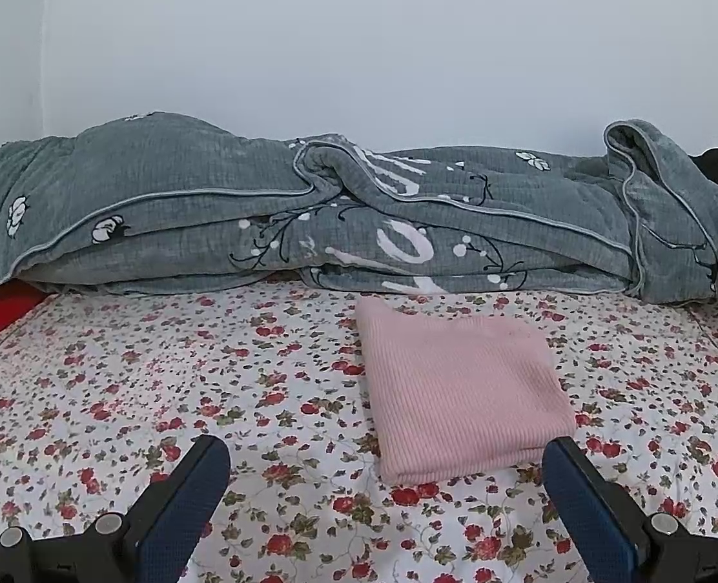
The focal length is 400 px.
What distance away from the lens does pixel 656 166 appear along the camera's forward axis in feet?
1.987

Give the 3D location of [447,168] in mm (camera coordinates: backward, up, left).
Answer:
(-762, 250, -175)

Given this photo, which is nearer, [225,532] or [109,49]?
[225,532]

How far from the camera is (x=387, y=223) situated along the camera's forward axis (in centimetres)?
64.0

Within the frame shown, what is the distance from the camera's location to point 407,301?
0.633 metres

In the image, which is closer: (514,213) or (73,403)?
(73,403)

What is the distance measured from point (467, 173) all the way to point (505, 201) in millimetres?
127

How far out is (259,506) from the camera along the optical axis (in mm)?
288

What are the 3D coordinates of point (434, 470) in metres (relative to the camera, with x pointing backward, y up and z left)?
(-0.297, -0.146, -0.061)

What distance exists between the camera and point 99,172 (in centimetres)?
58.1

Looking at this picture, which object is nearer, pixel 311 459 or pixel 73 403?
pixel 311 459

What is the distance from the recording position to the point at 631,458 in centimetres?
29.9

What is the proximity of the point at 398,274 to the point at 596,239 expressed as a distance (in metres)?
0.366

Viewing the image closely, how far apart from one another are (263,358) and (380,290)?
0.239m

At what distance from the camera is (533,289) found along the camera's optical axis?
0.650m

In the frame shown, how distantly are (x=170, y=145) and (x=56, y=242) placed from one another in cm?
26.8

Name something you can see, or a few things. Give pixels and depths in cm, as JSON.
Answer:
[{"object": "pink knit garment", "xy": [460, 388], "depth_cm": 35.3}, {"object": "floral bed sheet", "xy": [134, 398], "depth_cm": 41.4}, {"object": "grey quilt", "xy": [328, 217], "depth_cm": 63.4}]

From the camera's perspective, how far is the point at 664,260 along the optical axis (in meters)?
0.586
